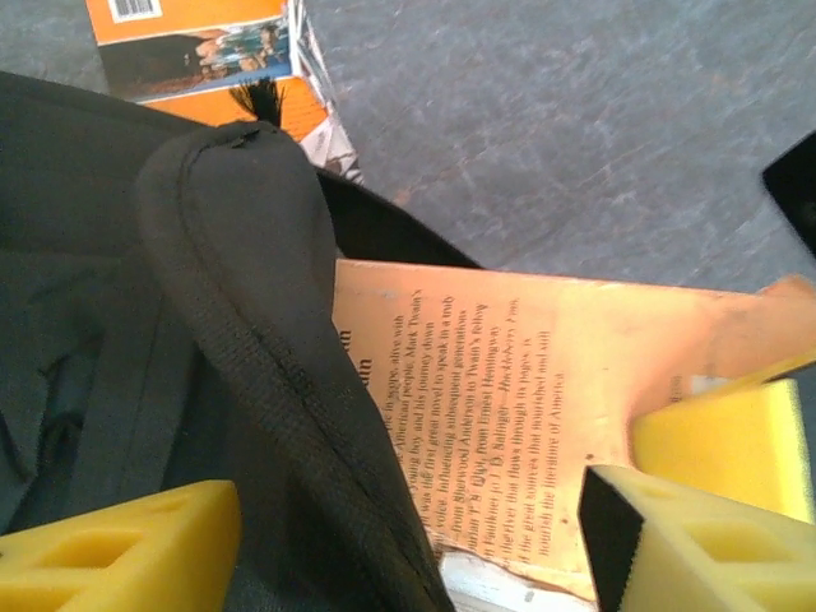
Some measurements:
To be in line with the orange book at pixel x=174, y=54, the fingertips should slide 17.9 centimetres to the left.
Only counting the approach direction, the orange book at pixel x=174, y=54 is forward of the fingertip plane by 35.1 centimetres.
